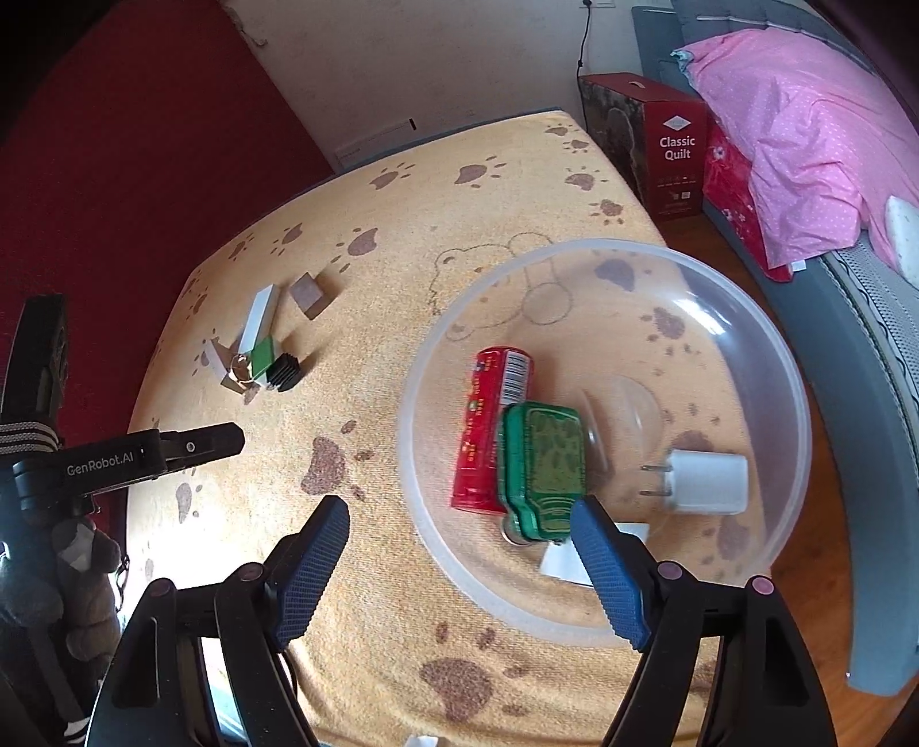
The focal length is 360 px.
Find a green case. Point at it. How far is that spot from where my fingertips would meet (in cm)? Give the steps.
Where the fingertips would meet: at (464, 502), depth ≈ 12.9 cm
Green case: at (540, 439), depth ≈ 15.8 cm
Forward = object depth - fingertip depth = 15.8 - 12.9 = 2.9 cm
Right of the fingertips ≈ 3.5 cm
Down from the fingertips ≈ -2.1 cm
Straight-line distance = sqrt(forward^2 + right^2 + down^2) = sqrt(2.9^2 + 3.5^2 + (-2.1)^2) = 5.0 cm
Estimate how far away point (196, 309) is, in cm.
45.5
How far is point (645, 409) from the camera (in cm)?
18.2
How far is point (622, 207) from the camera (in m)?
0.249
